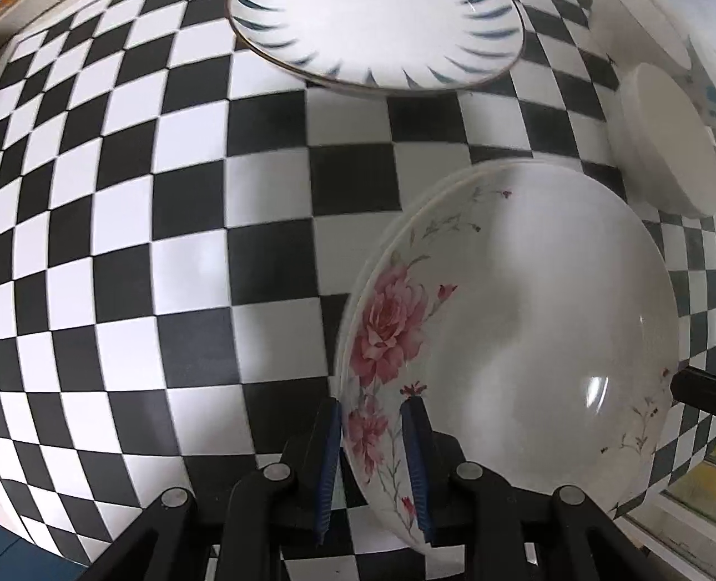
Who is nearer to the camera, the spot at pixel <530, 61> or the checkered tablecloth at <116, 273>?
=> checkered tablecloth at <116, 273>
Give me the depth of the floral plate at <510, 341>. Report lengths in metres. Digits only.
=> 0.170
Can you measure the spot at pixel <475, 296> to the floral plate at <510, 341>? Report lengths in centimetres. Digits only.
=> 3.4
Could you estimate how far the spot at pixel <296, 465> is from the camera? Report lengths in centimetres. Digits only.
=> 7.9
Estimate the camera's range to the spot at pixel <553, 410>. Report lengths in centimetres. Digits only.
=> 17.0
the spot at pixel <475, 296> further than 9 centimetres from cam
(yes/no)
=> yes
